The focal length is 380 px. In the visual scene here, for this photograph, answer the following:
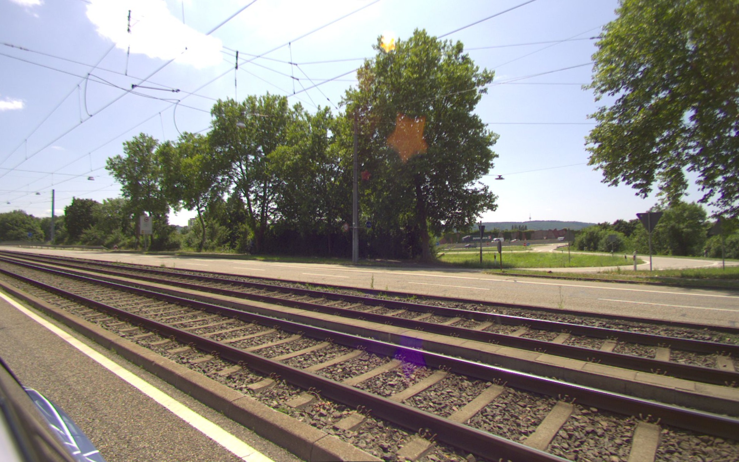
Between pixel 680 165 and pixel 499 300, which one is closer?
pixel 499 300

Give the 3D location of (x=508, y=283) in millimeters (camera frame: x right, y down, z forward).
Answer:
(5716, 2057, 15134)

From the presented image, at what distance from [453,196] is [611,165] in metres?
13.6

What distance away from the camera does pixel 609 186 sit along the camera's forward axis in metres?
18.2

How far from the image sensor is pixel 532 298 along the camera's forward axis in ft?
34.3

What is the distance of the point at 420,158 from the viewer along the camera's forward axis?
27943mm

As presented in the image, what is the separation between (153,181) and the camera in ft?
181

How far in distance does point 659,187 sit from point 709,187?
3.57 meters

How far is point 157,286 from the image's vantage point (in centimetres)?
1396

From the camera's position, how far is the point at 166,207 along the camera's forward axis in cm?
5764

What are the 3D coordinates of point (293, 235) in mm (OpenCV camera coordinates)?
(-8031, 690, 43609)

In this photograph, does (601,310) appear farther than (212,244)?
No

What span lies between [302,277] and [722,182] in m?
18.7

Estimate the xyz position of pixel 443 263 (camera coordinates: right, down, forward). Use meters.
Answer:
(6.87, 2.86, 32.87)

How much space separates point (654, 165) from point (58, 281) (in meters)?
25.8

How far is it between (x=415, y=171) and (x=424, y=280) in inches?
532

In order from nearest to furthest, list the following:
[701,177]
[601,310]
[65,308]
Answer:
[601,310], [65,308], [701,177]

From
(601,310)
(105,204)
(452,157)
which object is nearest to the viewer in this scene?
(601,310)

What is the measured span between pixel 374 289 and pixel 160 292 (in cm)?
653

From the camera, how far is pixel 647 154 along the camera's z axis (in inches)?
667

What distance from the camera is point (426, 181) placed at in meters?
32.4

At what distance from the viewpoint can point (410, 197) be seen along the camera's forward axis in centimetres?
3009

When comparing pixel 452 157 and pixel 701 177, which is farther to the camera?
pixel 452 157
